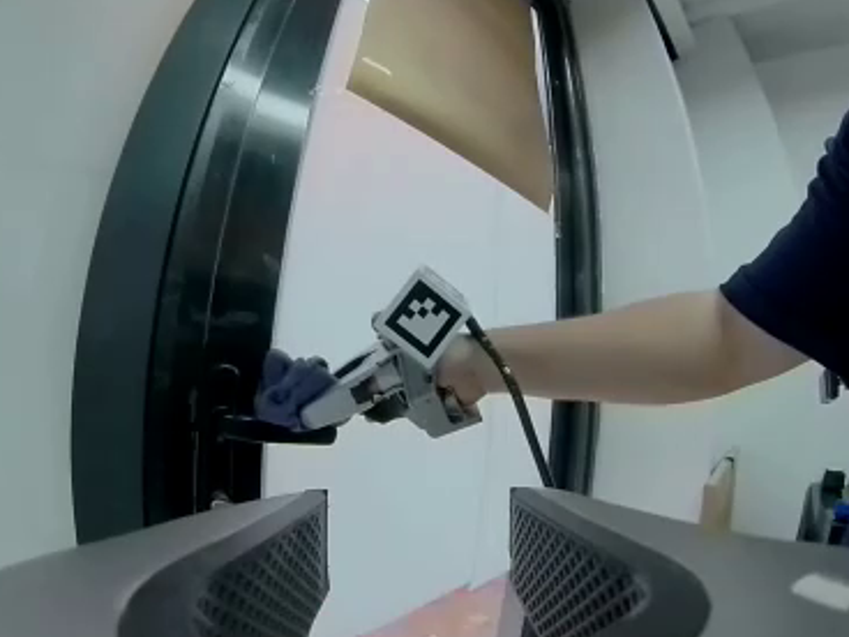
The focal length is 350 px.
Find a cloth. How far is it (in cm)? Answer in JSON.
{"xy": [287, 381], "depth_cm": 33.5}
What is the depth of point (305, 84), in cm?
39.0
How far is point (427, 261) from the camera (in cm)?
55.9
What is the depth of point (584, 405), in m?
0.810
